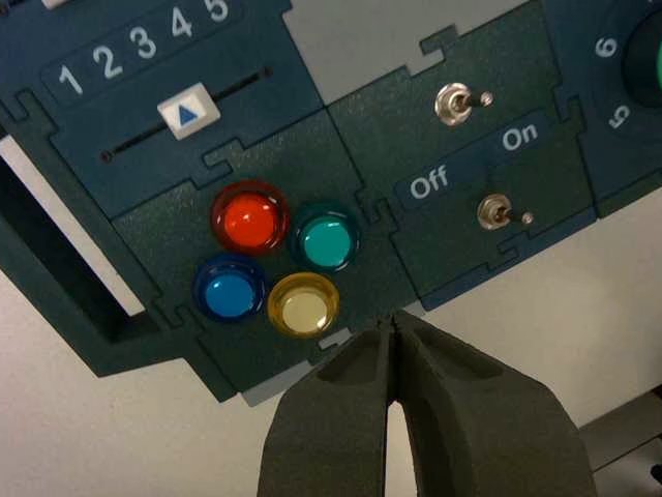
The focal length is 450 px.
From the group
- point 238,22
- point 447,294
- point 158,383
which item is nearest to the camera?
point 238,22

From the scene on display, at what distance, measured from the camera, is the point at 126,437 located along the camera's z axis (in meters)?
0.317

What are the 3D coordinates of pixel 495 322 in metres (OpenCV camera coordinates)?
(0.124, 0.055, 0.328)

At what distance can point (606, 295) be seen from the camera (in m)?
0.333

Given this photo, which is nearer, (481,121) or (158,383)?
(481,121)

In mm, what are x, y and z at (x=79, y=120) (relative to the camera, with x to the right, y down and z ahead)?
(-94, -48, 174)

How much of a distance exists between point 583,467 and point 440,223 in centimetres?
14.8

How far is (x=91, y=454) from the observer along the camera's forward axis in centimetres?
31.7

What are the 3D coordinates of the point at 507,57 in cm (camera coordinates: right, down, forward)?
(7.6, -8.2, 18.7)

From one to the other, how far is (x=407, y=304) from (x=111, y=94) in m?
0.153

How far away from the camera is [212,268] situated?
19.5 cm

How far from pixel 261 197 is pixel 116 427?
22.5cm

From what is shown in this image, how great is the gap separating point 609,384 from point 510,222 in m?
0.254

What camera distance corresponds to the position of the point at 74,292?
0.654 ft

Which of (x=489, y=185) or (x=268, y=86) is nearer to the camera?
(x=268, y=86)

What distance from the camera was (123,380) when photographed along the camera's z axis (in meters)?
0.303

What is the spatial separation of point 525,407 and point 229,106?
0.502 ft

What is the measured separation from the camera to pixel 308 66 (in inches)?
7.05

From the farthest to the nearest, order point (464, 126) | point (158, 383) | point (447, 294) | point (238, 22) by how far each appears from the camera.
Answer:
point (158, 383) → point (447, 294) → point (464, 126) → point (238, 22)

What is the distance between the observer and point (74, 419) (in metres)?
0.307

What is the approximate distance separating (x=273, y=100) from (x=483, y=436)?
0.494 feet

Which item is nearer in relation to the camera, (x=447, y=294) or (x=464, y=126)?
(x=464, y=126)

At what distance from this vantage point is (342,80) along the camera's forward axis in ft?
0.598
